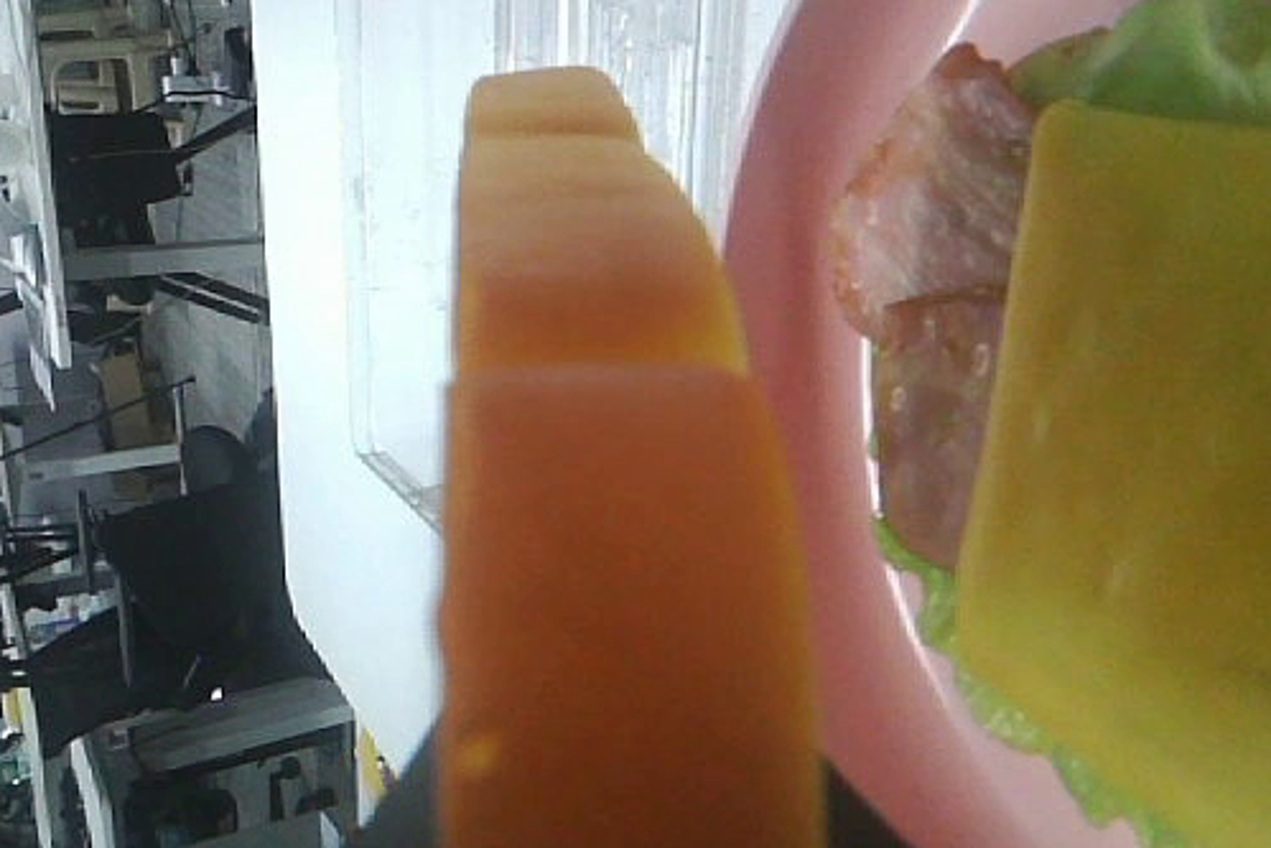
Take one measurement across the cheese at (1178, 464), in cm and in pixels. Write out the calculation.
True size: about 9.0 cm
Opposite edges: (1178, 123), (1178, 826)
Size in the image = 826 - 123 = 703 px
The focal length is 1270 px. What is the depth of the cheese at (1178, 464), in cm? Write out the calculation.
Distance = focal length * true size / size in the image = 1270 * 9.0 / 703 = 16.3 cm
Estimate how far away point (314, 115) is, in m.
0.59
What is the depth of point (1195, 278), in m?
0.15
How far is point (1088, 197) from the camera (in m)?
0.17
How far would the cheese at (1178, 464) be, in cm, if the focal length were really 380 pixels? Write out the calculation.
Distance = focal length * true size / size in the image = 380 * 9.0 / 703 = 4.9 cm
